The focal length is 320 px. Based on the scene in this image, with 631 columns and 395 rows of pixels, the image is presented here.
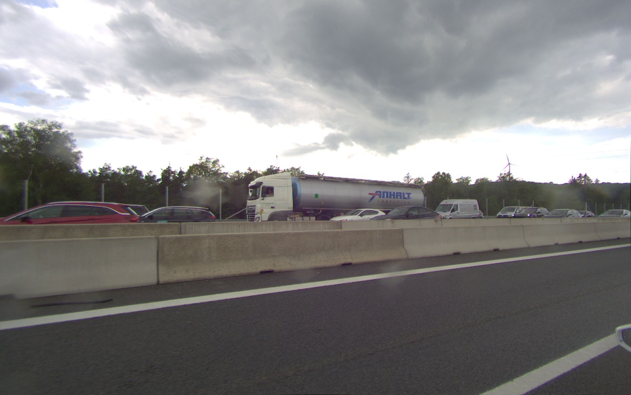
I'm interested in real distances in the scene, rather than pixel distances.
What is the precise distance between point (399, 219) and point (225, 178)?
55.7 meters

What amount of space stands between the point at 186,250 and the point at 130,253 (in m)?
0.89

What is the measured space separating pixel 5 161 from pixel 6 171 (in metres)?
4.91

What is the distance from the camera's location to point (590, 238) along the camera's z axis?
14377mm

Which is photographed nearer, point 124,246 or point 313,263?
point 124,246

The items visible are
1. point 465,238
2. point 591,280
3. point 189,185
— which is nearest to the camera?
point 591,280

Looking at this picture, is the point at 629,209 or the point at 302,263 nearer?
the point at 302,263

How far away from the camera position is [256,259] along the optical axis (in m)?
6.58

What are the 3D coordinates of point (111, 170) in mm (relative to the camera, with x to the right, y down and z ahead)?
(-50312, -6813, 78892)

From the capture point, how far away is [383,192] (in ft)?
88.7

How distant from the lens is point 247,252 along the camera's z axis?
6.62m

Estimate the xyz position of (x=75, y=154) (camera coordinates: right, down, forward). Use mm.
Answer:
(-41043, -7282, 54664)

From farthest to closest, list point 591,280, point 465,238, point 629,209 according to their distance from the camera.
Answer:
point 629,209 > point 465,238 > point 591,280

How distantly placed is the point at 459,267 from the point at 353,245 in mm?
2552

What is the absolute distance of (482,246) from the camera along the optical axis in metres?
10.3

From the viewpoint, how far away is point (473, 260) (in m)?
8.38

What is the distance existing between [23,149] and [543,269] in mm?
63333

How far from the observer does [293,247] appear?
711 centimetres

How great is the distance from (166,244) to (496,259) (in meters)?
8.07

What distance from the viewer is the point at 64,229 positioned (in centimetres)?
855

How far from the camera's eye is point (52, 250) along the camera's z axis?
16.4ft

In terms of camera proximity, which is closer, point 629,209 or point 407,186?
point 629,209

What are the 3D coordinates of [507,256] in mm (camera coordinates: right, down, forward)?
(5360, 1539, 9150)
